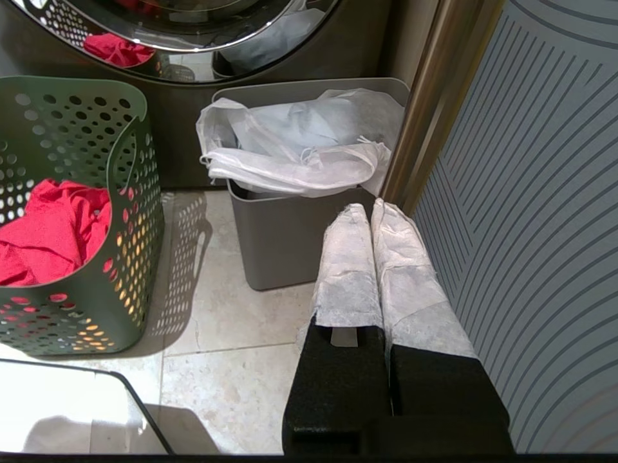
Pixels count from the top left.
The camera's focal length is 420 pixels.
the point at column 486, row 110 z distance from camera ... 35.7 centimeters
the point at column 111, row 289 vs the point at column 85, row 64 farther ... the point at column 85, row 64
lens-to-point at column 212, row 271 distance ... 84.8 centimeters
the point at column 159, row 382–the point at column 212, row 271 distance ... 23.0 centimeters
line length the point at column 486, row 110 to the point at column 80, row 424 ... 72.2 centimeters
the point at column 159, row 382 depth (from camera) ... 71.3 centimeters
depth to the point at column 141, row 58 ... 71.0 centimeters
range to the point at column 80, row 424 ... 66.2 centimeters
